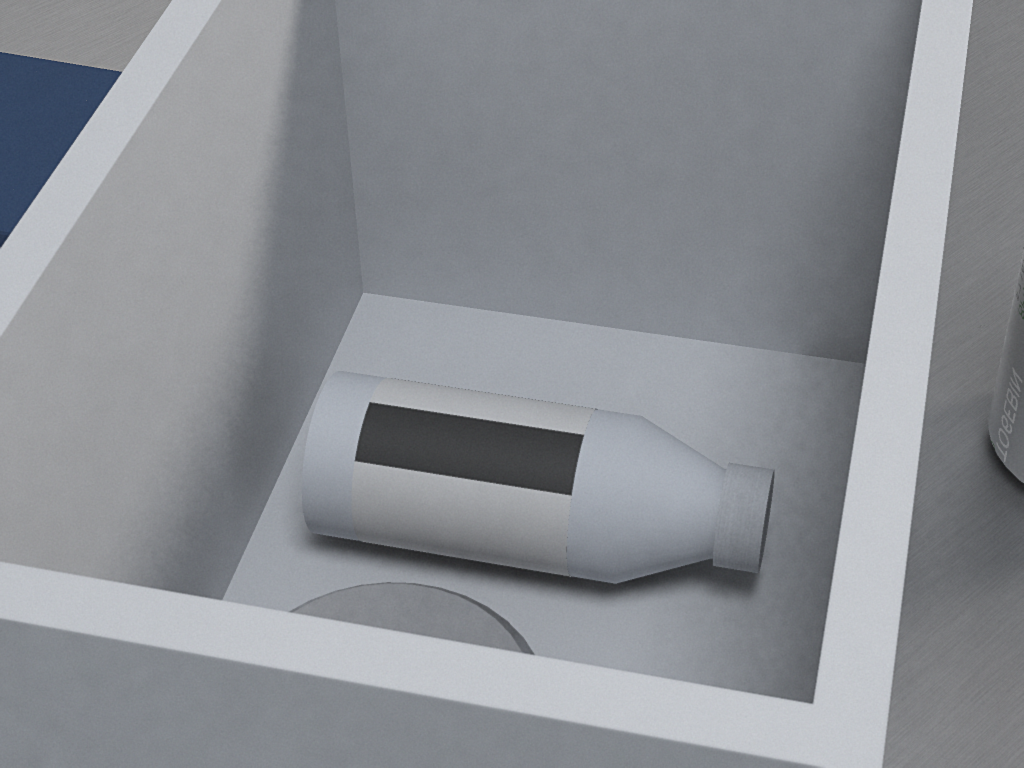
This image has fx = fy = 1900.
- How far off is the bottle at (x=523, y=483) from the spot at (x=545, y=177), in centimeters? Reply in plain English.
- approx 12.1 centimetres
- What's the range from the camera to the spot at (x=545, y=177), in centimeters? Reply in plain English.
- I'd estimate 60.9 centimetres.
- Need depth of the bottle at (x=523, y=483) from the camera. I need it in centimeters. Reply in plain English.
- Estimated at 53.4 centimetres.
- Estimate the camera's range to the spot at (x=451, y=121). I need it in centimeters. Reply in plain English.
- Close to 60.3 centimetres.
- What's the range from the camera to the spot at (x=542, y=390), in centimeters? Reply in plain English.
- I'd say 62.4 centimetres.
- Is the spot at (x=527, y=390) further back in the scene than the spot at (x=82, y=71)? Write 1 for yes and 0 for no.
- 0
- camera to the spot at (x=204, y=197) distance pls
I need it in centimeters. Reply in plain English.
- Approximately 49.8 centimetres.
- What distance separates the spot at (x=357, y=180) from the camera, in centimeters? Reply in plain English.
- The depth is 62.9 centimetres.
